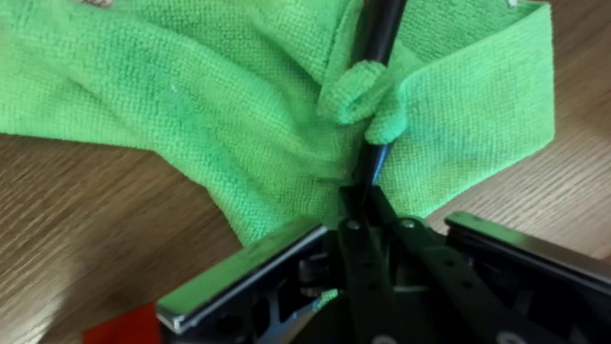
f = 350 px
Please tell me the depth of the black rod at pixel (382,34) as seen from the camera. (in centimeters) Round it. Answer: It's about 15 cm away.
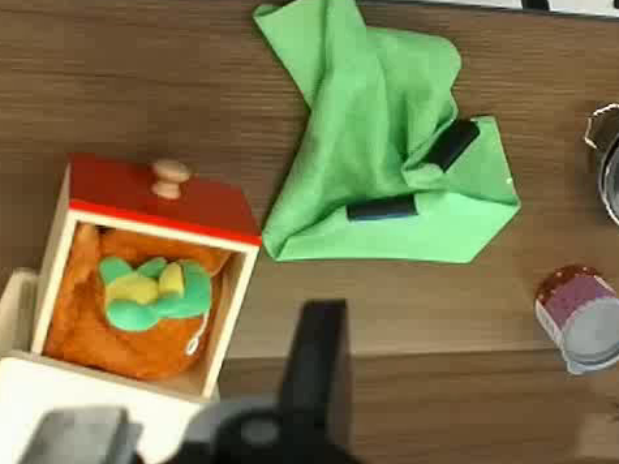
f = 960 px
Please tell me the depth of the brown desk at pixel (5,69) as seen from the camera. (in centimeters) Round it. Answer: It's about 62 cm away.
